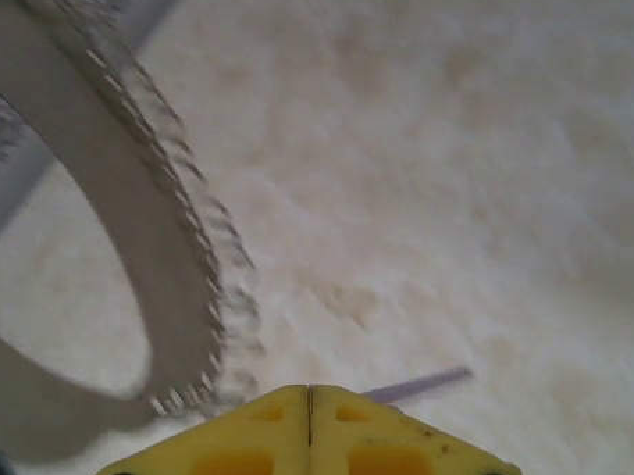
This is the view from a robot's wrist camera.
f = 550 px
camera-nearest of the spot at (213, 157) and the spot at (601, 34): spot at (601, 34)
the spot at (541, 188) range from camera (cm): 36.4
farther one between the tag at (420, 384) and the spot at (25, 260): spot at (25, 260)
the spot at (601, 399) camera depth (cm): 29.5
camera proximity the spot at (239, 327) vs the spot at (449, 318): spot at (449, 318)
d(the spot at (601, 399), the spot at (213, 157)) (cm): 40.0
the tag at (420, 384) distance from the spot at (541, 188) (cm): 15.1
